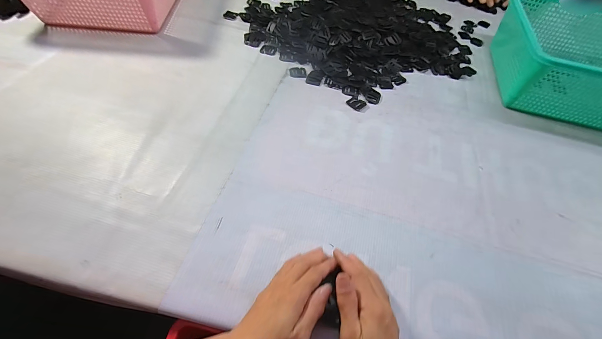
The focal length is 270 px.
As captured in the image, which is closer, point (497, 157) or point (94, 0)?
point (497, 157)

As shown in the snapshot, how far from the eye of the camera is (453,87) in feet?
1.979

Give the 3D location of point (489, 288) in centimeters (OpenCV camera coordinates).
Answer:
(24.5, 15.4, 35.4)

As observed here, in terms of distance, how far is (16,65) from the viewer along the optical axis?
1.760 ft

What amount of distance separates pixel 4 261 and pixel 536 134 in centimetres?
86.5

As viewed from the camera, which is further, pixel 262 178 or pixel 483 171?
pixel 483 171

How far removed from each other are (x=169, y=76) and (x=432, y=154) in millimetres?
521

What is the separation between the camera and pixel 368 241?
14.80 inches

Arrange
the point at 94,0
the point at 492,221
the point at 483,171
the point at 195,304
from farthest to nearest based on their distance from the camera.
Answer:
the point at 94,0, the point at 483,171, the point at 492,221, the point at 195,304

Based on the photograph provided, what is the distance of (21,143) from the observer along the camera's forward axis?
1.313 feet

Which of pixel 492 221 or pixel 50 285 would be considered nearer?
pixel 50 285

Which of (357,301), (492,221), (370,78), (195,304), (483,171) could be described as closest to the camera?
(357,301)

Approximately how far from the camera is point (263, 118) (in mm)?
500

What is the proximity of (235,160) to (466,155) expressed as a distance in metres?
0.399

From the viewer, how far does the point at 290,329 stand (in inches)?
10.11

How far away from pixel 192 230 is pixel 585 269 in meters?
0.539

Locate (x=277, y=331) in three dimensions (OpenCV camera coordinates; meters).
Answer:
(-0.022, 0.151, 0.254)

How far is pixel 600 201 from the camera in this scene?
1.462ft

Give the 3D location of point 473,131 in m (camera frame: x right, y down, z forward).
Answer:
(0.328, -0.072, 0.519)

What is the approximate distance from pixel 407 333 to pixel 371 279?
0.252 feet

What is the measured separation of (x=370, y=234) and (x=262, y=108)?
297 mm

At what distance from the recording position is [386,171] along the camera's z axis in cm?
44.8

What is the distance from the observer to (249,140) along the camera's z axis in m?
0.466
